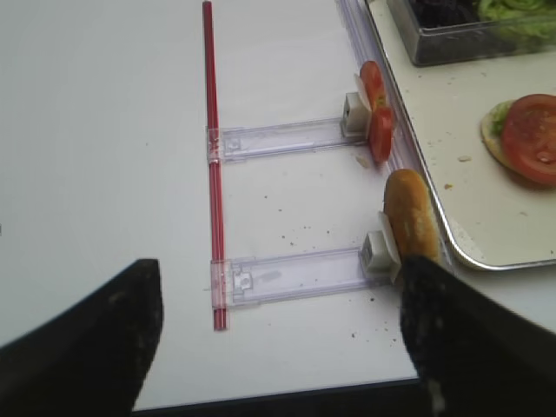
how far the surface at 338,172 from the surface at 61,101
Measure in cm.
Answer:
around 30.4 cm
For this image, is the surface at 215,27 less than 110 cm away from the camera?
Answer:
yep
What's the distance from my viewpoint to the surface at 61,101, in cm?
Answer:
around 45.7 cm
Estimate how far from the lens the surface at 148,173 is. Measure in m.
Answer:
around 0.402 m
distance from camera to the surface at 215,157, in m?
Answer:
around 0.407 m
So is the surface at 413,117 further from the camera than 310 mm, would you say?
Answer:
yep
